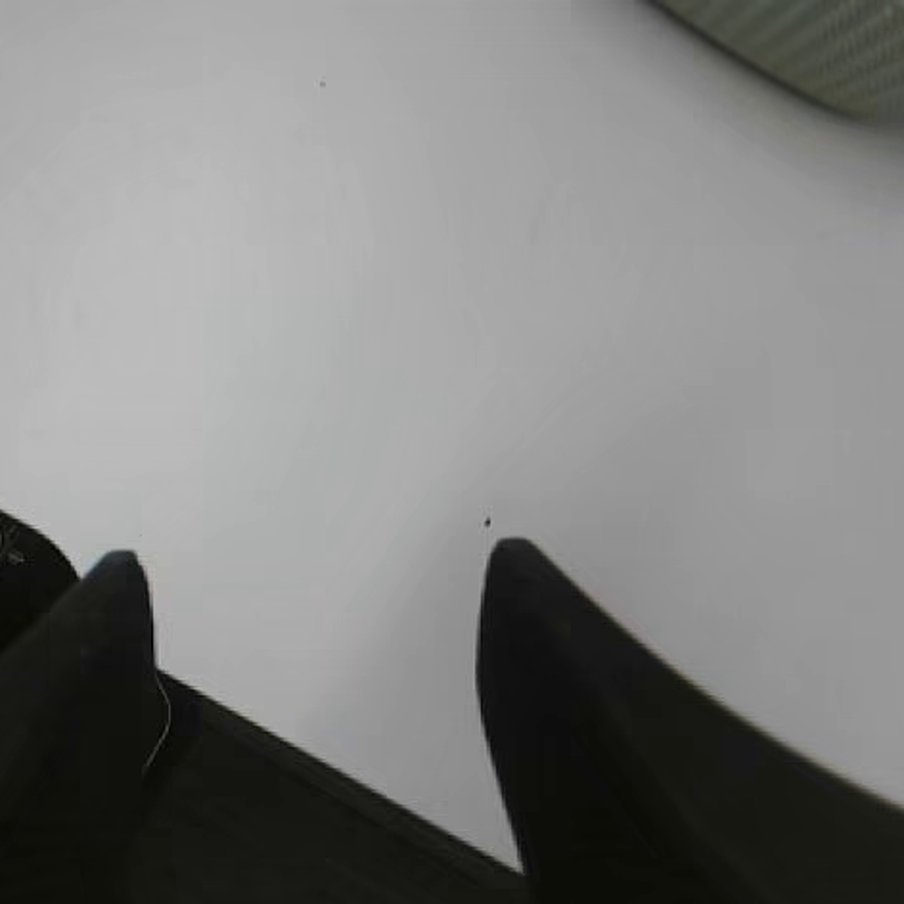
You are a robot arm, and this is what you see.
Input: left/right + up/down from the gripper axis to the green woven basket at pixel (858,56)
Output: The gripper should go 20.4 centimeters right and 5.2 centimeters up.
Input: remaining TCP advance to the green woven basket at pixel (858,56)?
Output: Roughly 26.8 centimeters.
